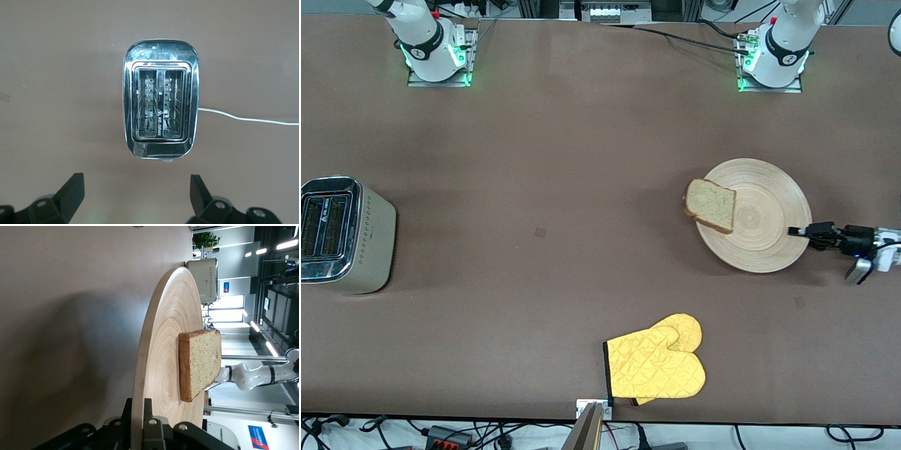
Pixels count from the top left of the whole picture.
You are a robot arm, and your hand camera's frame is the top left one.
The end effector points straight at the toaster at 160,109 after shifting 3.3 centimetres right and 4.1 centimetres up.
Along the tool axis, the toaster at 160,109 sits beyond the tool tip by 21.4 centimetres.
